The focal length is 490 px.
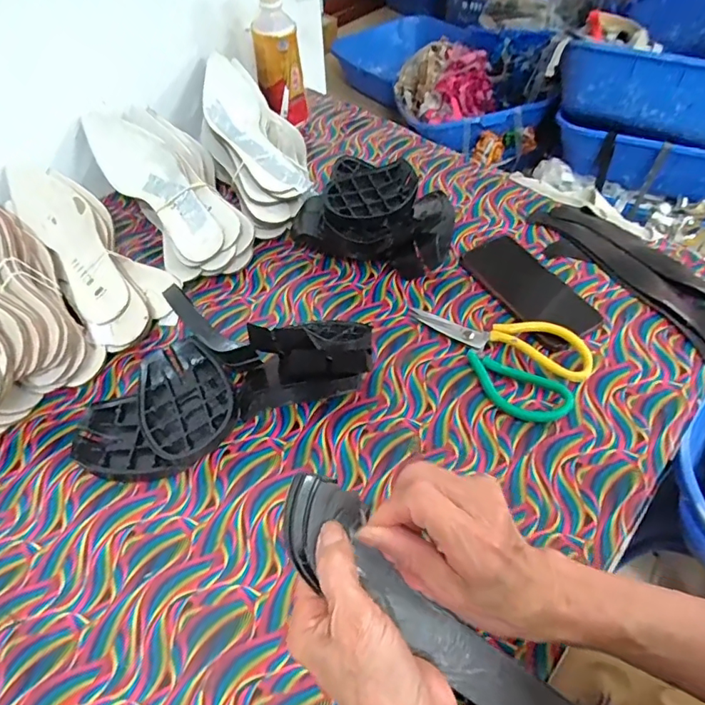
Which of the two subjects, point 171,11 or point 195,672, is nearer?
point 195,672

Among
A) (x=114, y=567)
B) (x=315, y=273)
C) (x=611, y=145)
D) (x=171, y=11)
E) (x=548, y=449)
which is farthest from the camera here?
(x=611, y=145)

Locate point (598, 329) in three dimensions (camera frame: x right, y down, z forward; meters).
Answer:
(0.268, -0.025, 0.538)

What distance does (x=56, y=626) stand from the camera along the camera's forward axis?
0.374 metres

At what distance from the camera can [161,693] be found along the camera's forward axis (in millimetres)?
345

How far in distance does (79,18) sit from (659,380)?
0.827 metres

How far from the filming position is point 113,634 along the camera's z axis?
0.368m

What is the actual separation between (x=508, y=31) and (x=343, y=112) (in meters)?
1.955

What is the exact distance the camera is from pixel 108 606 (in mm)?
381

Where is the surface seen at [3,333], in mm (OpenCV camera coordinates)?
(-308, -17, 434)

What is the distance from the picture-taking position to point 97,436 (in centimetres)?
45.3

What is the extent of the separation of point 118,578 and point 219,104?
0.613 m

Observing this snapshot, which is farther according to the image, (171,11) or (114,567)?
(171,11)

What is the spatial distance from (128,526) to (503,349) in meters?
0.394

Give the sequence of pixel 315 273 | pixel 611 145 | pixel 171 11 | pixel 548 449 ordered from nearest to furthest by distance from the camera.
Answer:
1. pixel 548 449
2. pixel 315 273
3. pixel 171 11
4. pixel 611 145

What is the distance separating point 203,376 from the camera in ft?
1.577

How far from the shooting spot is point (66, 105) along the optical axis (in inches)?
27.36

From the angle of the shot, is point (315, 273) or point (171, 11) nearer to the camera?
point (315, 273)

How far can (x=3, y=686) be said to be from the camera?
0.352 meters

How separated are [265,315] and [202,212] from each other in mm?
150

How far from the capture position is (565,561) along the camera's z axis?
1.041ft

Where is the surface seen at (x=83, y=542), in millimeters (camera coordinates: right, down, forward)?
(-226, 159, 413)

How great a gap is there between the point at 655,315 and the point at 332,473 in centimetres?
39.9
